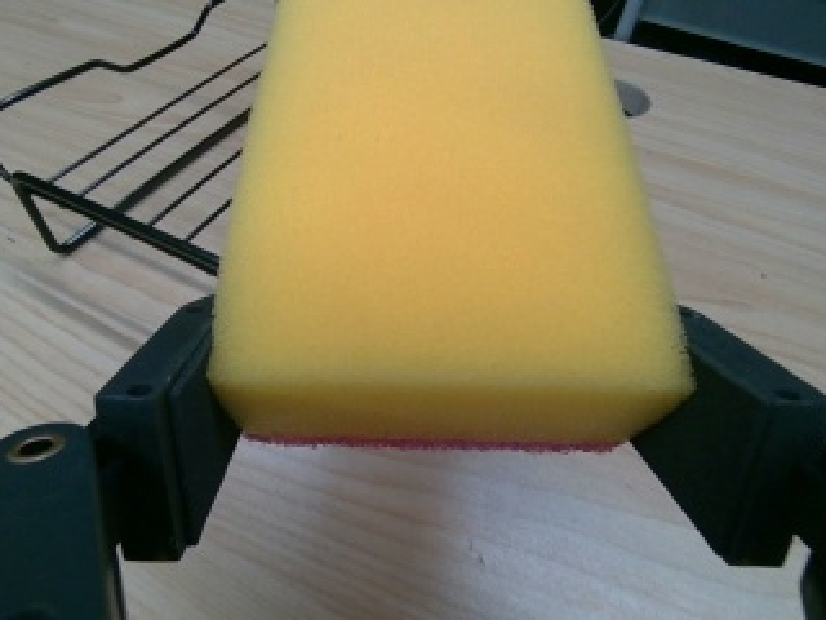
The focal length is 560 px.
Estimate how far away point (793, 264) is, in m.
0.26
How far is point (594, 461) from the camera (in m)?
0.19
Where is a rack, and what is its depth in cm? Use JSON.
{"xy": [140, 184], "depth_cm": 27.6}
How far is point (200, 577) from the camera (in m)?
0.16
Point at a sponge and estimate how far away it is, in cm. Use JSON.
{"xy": [447, 316], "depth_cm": 7.7}
